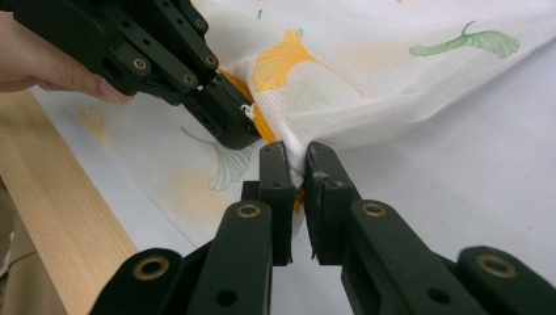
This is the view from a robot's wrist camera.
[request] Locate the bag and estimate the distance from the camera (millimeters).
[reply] (x=340, y=112), 130 mm
